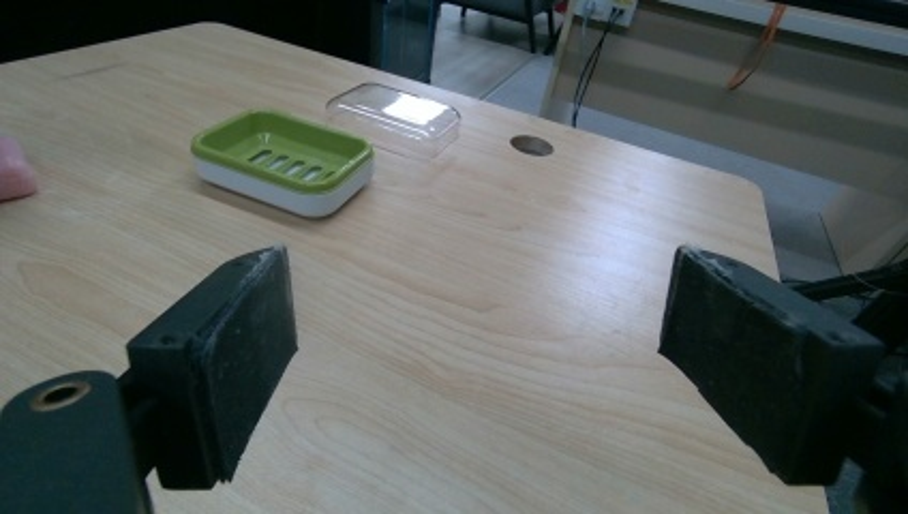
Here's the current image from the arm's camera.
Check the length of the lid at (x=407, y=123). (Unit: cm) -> 13.6
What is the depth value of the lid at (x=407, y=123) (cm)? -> 45.9
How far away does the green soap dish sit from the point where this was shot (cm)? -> 40.9
